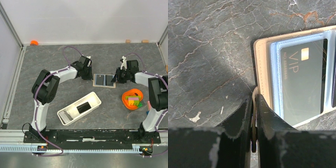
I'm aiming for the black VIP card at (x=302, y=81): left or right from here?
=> My answer: right.
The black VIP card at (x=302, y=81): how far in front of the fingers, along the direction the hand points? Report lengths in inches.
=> Approx. 0.9 inches.
